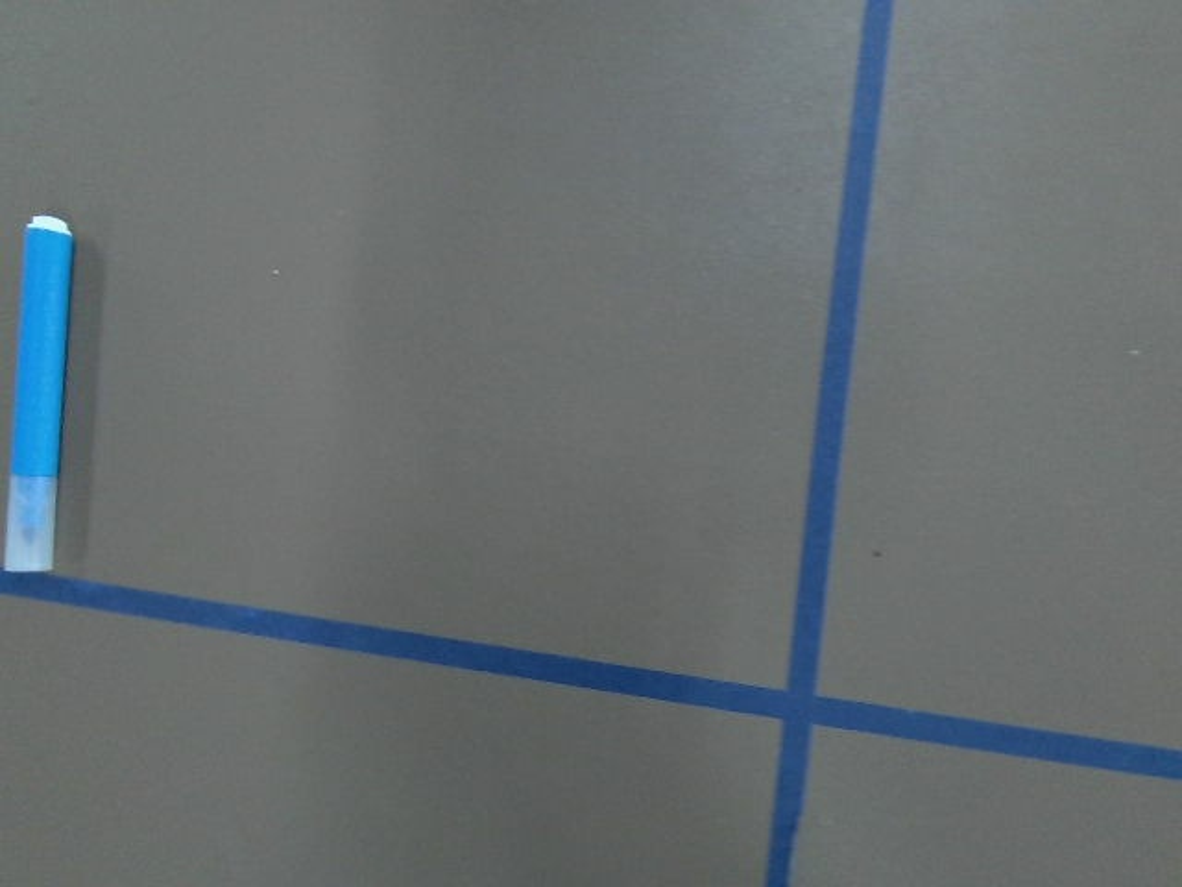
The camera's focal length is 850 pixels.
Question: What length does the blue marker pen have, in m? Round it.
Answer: 0.13 metres

